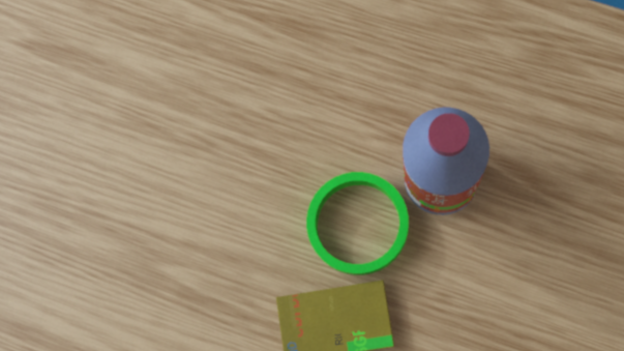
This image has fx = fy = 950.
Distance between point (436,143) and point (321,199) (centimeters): 19 cm
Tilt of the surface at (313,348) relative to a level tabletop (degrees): 0°
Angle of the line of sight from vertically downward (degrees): 12°
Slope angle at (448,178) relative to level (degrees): 60°
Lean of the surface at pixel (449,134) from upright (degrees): 90°
